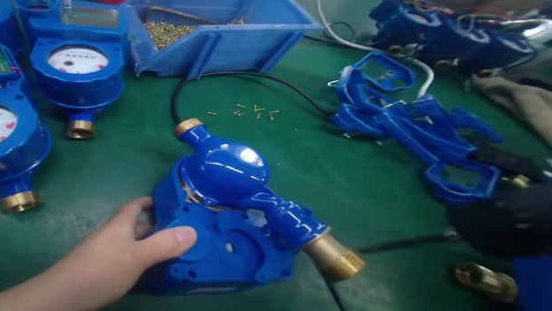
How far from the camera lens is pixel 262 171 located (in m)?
0.26

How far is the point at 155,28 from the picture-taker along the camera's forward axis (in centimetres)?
37.9

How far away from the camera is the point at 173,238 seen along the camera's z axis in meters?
0.18

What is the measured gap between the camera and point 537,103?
75.5 cm

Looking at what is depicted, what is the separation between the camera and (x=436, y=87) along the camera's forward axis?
77.1cm

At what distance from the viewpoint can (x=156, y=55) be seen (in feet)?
1.01

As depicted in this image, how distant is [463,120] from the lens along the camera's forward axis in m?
0.61

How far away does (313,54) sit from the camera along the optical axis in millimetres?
603

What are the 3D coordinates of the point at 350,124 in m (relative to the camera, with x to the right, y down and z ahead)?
(0.096, -0.061, 0.451)

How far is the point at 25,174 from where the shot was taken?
207 mm
